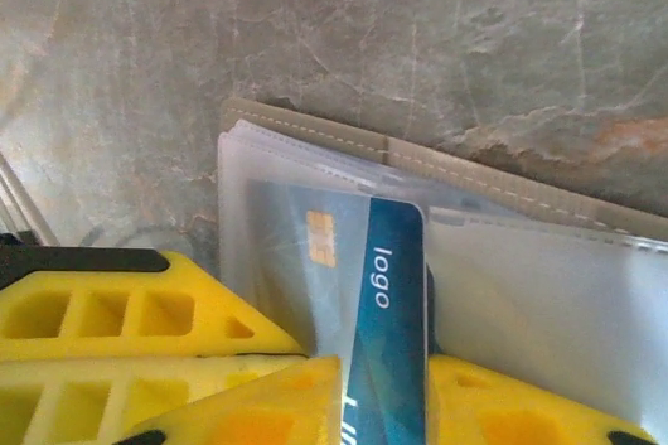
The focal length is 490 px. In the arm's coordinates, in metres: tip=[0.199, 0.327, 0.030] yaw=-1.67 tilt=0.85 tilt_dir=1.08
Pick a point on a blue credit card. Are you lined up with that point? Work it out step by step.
Blue credit card: at (378, 274)
Where the gripper would land, going straight down: (388, 377)
Offset right in the image ~ -0.004 m
Offset up in the image ~ 0.020 m
Image right, in the arm's axes = (cos(yaw), sin(yaw)) = (cos(-1.67), sin(-1.67)) = (-0.099, -0.995)
Image up, in the arm's axes = (-sin(yaw), cos(yaw)) = (0.995, -0.099)
Move = offset right * image right + offset up * image up = -0.004 * (-0.099, -0.995) + 0.020 * (0.995, -0.099) = (0.020, 0.002) m
New position = tip + move = (0.199, 0.327) + (0.020, 0.002) = (0.219, 0.329) m
Distance to move = sqrt(0.020**2 + 0.002**2) = 0.02010 m
Lined up (within 0.02 m)? 0.02010 >= 0.02, so no
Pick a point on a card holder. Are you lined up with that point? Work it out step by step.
Card holder: at (315, 130)
Where the gripper would land, going straight down: (388, 377)
Offset right in the image ~ -0.036 m
Offset up in the image ~ 0.046 m
Image right, in the arm's axes = (cos(yaw), sin(yaw)) = (cos(-1.67), sin(-1.67)) = (-0.099, -0.995)
Image up, in the arm's axes = (-sin(yaw), cos(yaw)) = (0.995, -0.099)
Move = offset right * image right + offset up * image up = -0.036 * (-0.099, -0.995) + 0.046 * (0.995, -0.099) = (0.049, 0.031) m
New position = tip + move = (0.199, 0.327) + (0.049, 0.031) = (0.248, 0.358) m
Distance to move = sqrt(0.049**2 + 0.031**2) = 0.058 m
Lined up (within 0.02 m)? 0.058 >= 0.02, so no
